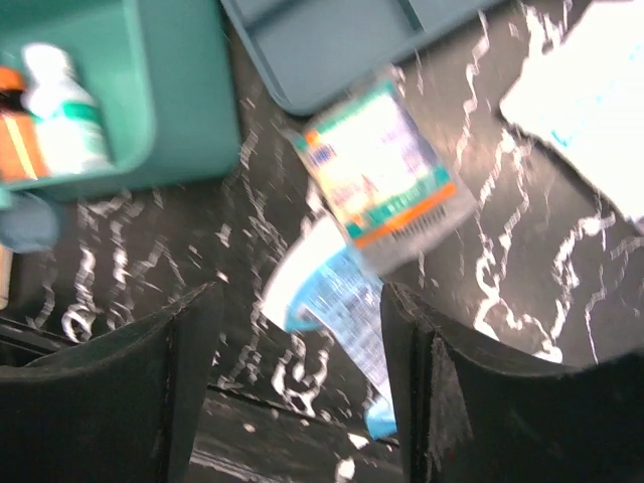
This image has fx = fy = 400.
Sideways move to line up with the white bottle seen at (x=63, y=110), please. (Unit: centimetres)
=> 18.0 to the left
would 20 centimeters of forward travel leave the gripper short of the brown bottle seen at (x=21, y=156)
=> Nope
how far forward along the approach axis is the white bottle seen at (x=63, y=110) relative to the finger tips
(Unit: centimetres) Number only.
=> 18.2
Where does the brown bottle seen at (x=21, y=156) sit, left or right, with respect to the gripper?
=> left
